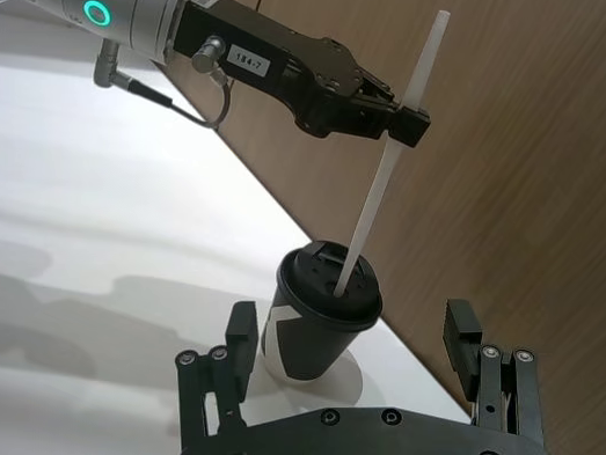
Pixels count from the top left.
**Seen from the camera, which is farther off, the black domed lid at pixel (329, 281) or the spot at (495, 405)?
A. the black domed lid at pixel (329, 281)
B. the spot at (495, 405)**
A. the black domed lid at pixel (329, 281)

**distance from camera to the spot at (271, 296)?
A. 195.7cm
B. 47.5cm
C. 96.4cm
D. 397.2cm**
B. 47.5cm

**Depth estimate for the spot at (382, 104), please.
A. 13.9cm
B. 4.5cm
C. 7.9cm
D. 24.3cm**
D. 24.3cm

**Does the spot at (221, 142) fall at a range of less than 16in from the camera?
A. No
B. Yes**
A. No

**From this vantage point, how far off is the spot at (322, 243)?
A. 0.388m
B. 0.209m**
A. 0.388m

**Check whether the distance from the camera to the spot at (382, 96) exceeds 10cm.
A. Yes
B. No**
A. Yes

